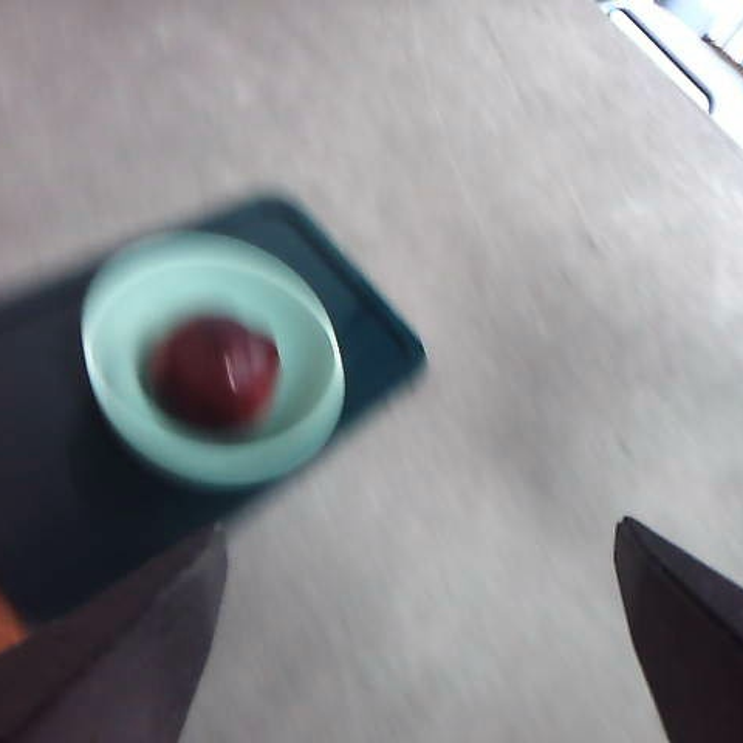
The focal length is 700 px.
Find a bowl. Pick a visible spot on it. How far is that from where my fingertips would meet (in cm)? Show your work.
Where the fingertips would meet: pixel (429, 541), depth ≈ 12.3 cm
Bowl: pixel (127, 328), depth ≈ 35.5 cm
Forward = object depth - fingertip depth = 35.5 - 12.3 = 23.2 cm
Right of the fingertips ≈ -15.0 cm
Down from the fingertips ≈ -5.2 cm
Total distance = sqrt(forward^2 + right^2 + down^2) = sqrt(23.2^2 + (-15.0)^2 + (-5.2)^2) = 28.1 cm
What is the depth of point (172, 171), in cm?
46.4
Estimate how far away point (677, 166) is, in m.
0.761
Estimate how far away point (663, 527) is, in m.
0.487
